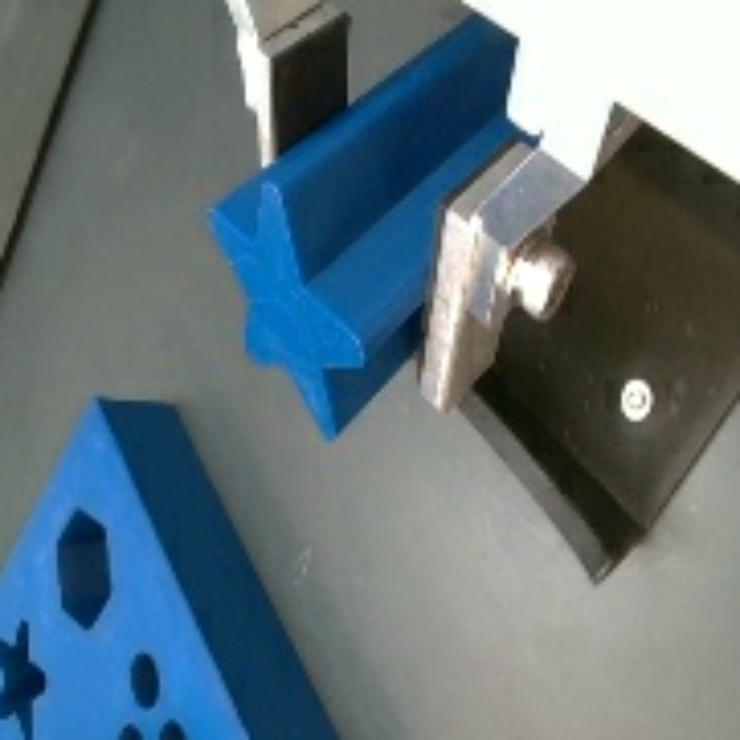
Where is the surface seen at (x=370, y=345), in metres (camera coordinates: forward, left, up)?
(0.117, 0.000, 0.003)

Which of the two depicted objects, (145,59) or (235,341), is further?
(145,59)

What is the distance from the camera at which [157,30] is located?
361mm

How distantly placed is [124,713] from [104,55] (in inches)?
11.20

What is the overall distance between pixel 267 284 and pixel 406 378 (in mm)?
147

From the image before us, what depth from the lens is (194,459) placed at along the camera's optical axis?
32.3 centimetres

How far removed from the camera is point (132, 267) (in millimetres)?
361

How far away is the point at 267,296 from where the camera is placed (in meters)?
0.134

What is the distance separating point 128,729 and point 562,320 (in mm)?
228

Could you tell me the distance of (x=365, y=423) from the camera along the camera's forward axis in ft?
0.922

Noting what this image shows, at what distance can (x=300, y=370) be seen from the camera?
13.8 cm

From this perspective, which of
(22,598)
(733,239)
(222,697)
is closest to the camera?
(733,239)

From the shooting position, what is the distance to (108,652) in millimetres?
282

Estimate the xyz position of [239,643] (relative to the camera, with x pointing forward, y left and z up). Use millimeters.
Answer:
(268, 56, -88)

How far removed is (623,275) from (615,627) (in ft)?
0.304

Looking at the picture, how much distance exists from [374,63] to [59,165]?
0.228 m

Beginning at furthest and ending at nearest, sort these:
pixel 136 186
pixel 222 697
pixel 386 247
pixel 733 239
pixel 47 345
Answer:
pixel 47 345, pixel 136 186, pixel 222 697, pixel 733 239, pixel 386 247

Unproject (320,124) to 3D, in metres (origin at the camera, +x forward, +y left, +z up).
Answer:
(0.142, 0.011, 0.040)

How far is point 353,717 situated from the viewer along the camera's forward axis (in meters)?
0.275

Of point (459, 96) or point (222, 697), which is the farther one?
point (222, 697)

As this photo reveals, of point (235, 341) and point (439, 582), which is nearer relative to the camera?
point (439, 582)

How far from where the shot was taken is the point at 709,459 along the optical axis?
21.7cm
